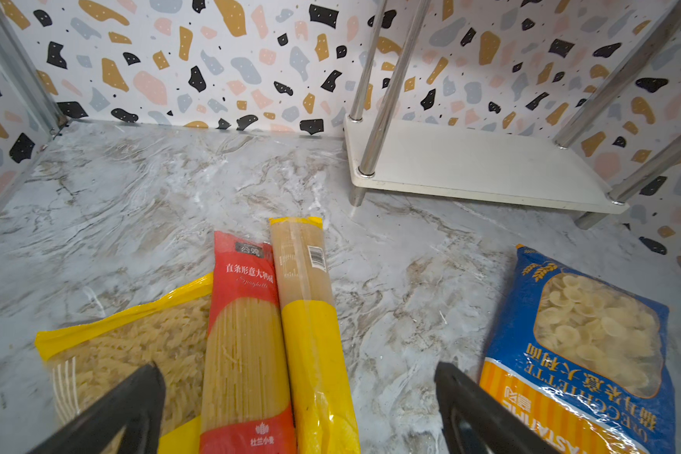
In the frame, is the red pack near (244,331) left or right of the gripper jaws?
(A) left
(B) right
(A) left
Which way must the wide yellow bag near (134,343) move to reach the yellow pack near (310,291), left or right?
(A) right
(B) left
(A) right
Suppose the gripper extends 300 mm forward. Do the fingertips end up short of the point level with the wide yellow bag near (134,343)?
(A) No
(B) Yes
(A) No
